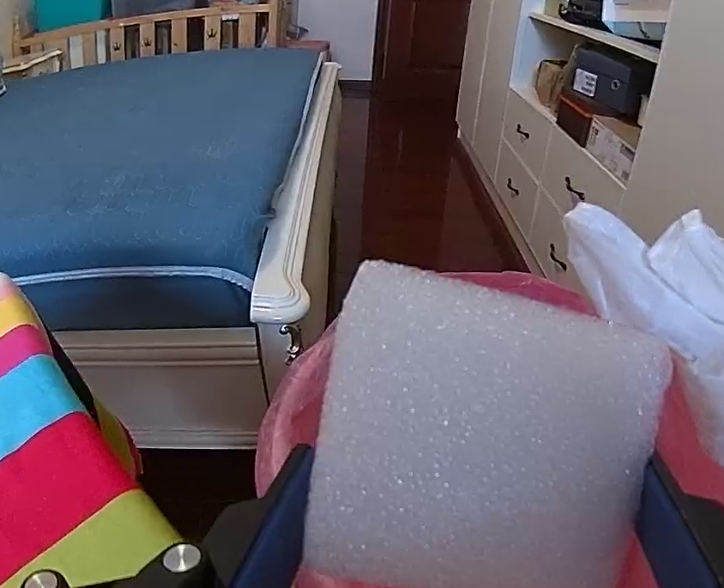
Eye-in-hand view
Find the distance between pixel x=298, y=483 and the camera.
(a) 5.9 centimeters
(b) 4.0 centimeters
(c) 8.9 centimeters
c
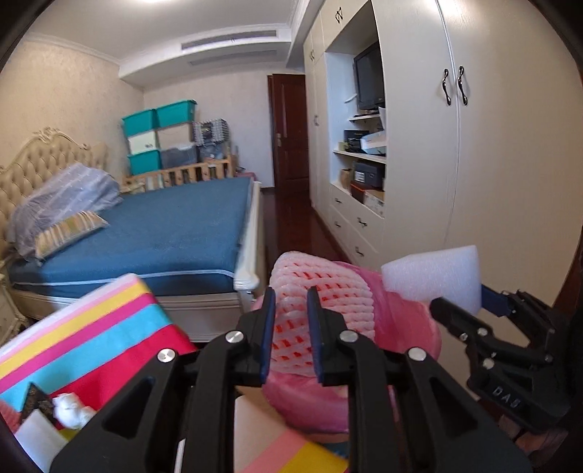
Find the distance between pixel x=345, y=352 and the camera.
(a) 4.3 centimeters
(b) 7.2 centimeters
b
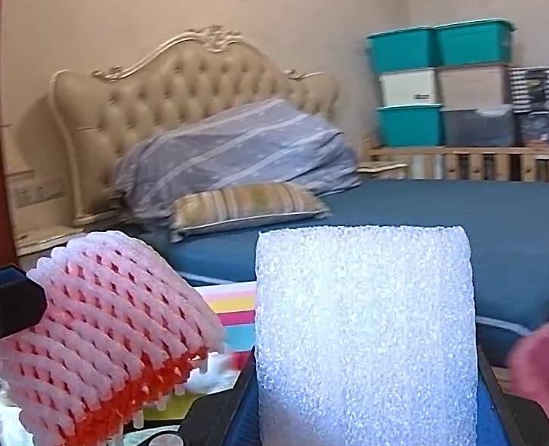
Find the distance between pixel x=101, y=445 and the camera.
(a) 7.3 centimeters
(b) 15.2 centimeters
b
